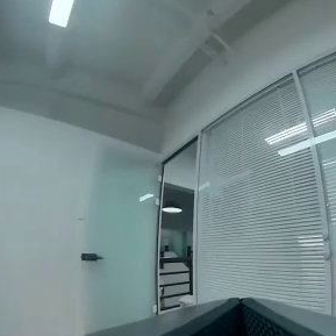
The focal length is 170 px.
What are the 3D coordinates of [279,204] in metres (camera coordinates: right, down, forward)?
(0.675, 0.206, 0.910)

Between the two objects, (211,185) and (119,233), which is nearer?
(211,185)

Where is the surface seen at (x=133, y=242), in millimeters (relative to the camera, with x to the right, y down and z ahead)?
(-473, 901, 2147)

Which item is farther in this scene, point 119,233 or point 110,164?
point 110,164

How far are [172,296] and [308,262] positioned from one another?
2.322m

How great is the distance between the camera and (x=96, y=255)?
6.310ft

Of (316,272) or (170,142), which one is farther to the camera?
(170,142)

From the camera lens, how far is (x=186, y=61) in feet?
7.998

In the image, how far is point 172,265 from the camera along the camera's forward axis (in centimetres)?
248.1

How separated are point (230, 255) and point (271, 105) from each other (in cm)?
122.3

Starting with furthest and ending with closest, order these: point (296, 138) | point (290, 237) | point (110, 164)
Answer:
point (110, 164), point (296, 138), point (290, 237)

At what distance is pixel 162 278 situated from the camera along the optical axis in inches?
92.05

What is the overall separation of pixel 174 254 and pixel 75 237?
1.478 meters

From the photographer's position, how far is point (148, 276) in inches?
81.01

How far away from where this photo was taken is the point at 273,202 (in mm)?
950

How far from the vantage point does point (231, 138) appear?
1.512 m

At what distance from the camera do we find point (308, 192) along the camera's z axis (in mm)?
758

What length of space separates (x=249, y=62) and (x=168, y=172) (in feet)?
6.290

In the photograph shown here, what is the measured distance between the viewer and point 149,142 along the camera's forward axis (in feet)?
9.610

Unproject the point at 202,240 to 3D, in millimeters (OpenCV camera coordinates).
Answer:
(280, 627, 1430)

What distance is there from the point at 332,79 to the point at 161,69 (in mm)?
2147

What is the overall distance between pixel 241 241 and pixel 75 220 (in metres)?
1.809

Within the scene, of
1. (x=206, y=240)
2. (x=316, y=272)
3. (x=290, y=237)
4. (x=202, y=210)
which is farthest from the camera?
(x=202, y=210)
